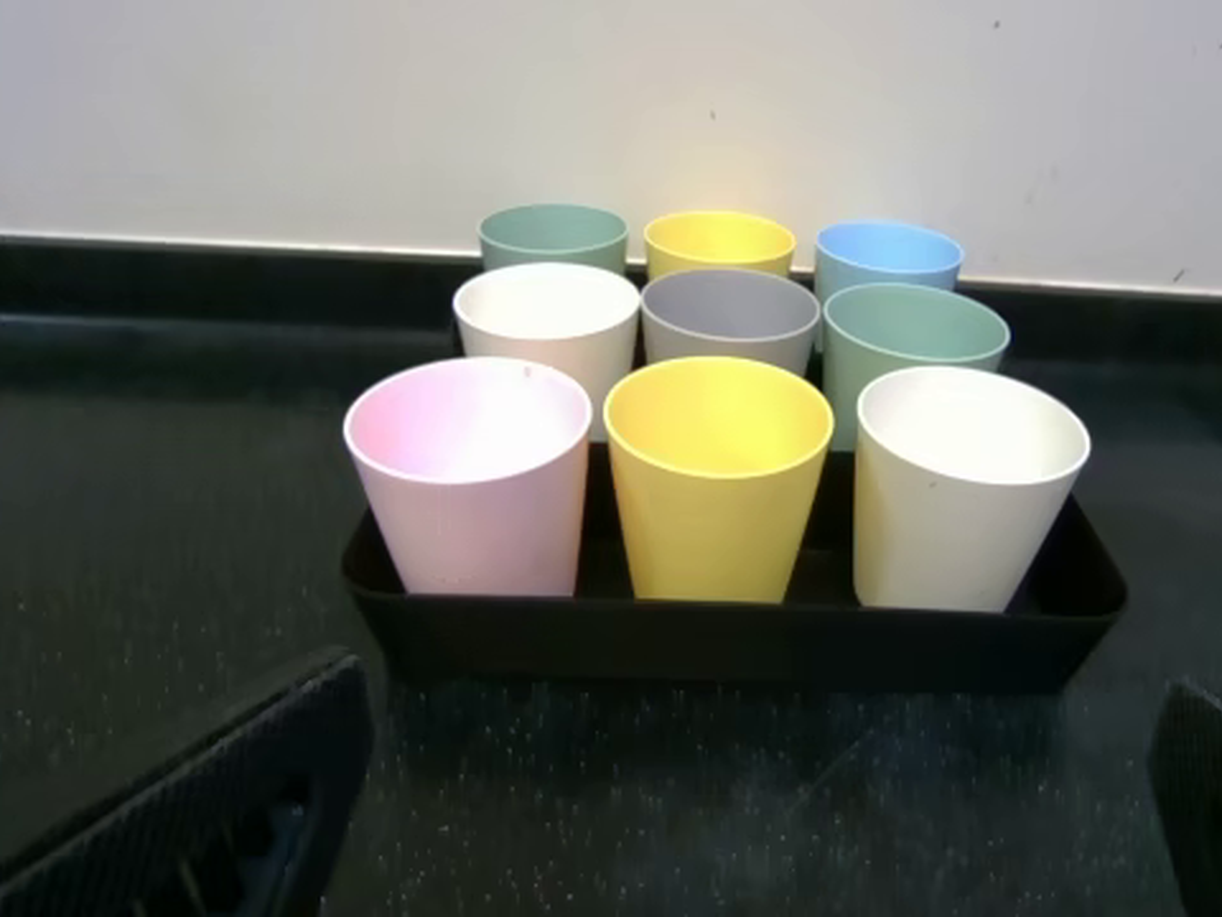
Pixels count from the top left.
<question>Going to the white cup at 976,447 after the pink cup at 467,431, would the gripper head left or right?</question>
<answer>right</answer>
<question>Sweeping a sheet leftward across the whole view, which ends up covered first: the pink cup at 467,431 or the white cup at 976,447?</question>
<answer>the white cup</answer>
